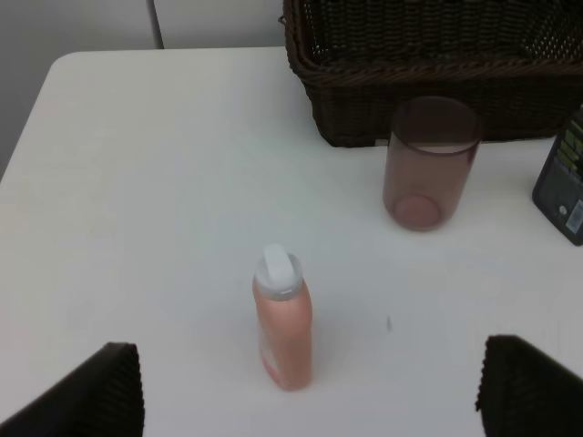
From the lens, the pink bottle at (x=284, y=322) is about 32 cm away.
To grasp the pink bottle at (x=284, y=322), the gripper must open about 3 cm.
